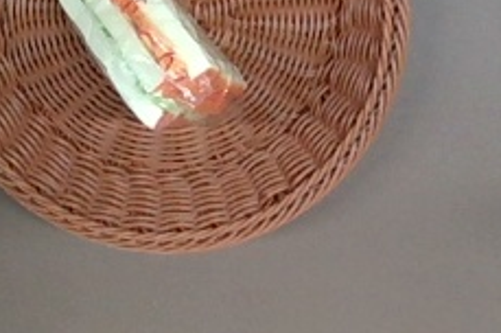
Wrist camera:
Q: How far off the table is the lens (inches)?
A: approx. 22.4 in
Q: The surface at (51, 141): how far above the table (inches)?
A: approx. 0.8 in
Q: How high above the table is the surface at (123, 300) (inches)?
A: approx. 0.0 in
